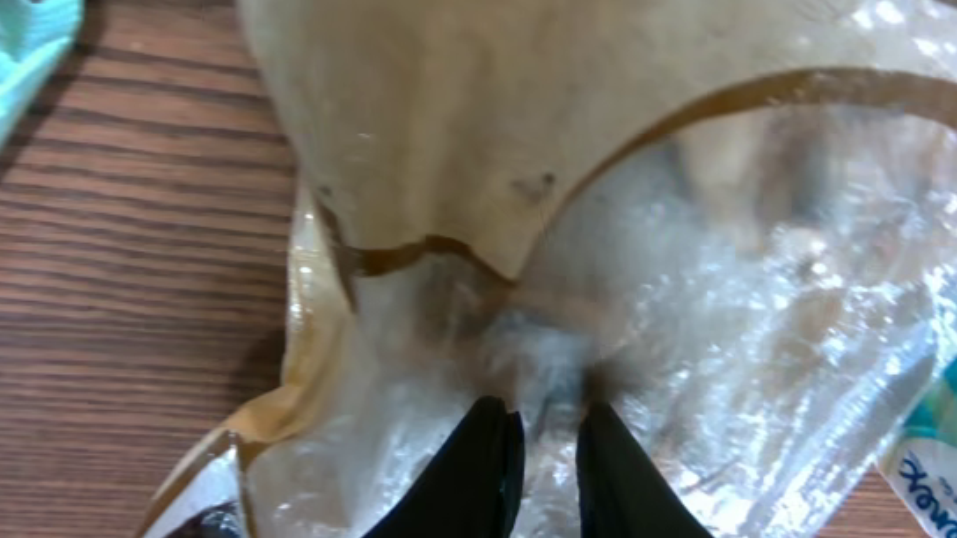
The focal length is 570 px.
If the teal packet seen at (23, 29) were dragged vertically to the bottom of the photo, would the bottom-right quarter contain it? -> No
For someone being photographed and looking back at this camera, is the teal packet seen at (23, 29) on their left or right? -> Right
